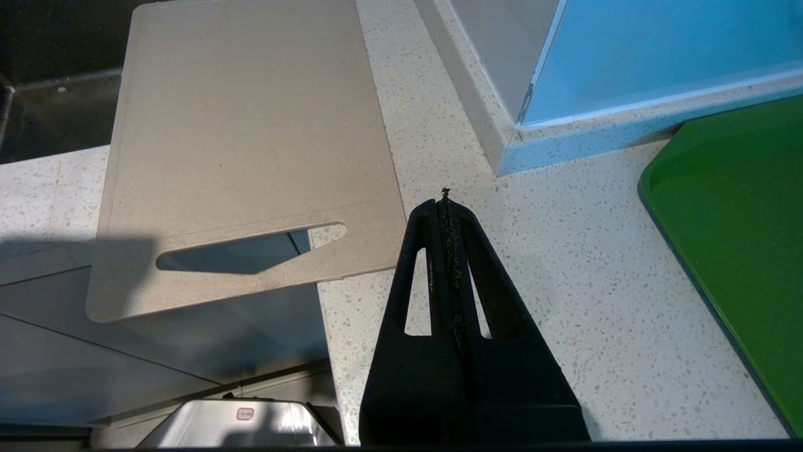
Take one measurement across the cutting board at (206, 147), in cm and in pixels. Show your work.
Physical size ~ 25.2 cm
Edges: (108, 166), (381, 115)
Size in pixels = sqrt((381 - 108)**2 + (166 - 115)**2) = 278 px
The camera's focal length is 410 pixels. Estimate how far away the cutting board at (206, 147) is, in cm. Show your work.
Distance = focal length * physical size / size in pixels = 410 * 25.2 / 278 = 37.2 cm
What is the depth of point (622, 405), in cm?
27.4
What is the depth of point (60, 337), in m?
0.517
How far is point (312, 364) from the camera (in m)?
1.141
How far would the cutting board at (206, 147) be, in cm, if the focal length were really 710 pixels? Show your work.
Distance = focal length * physical size / size in pixels = 710 * 25.2 / 278 = 64.4 cm
